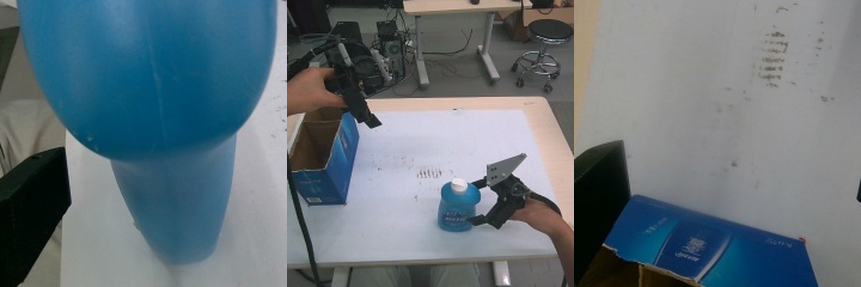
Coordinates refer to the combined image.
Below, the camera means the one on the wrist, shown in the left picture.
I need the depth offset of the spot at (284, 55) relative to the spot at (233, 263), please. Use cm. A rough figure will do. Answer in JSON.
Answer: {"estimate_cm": 9}
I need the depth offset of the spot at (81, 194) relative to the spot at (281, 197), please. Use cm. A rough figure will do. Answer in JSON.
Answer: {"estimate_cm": 3}
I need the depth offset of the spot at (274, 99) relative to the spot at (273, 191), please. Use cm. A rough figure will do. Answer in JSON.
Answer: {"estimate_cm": 4}
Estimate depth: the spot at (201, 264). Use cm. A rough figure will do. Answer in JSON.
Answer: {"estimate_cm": 16}
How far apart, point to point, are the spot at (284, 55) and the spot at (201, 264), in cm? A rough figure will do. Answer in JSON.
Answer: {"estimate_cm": 21}
